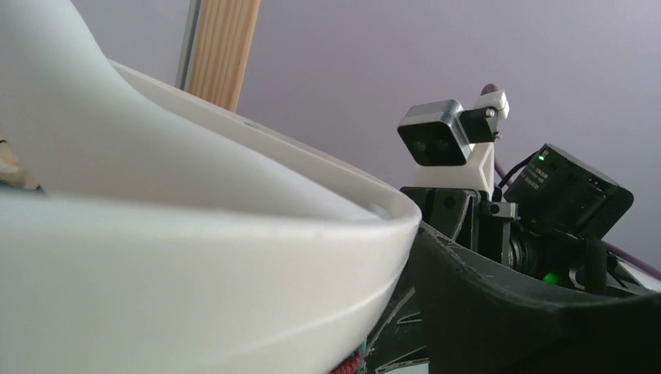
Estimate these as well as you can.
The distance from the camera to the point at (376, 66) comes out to 59.0 centimetres.
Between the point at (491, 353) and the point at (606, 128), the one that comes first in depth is the point at (491, 353).
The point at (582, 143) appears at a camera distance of 56.4 centimetres.
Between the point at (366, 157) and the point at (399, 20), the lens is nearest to the point at (399, 20).
